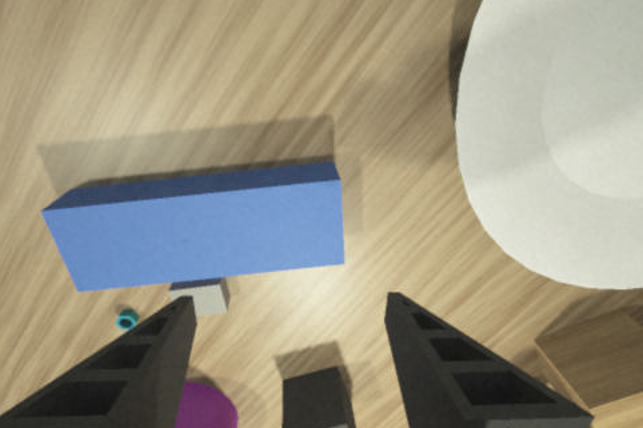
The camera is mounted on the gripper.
offset from gripper axis to the cube near column 316, row 406 (centimetres)	2 right, then 17 down
axial distance tip to the block near column 599, row 372 (centimetres)	8
left/right shift for the block near column 599, row 372 (centimetres)	21 right
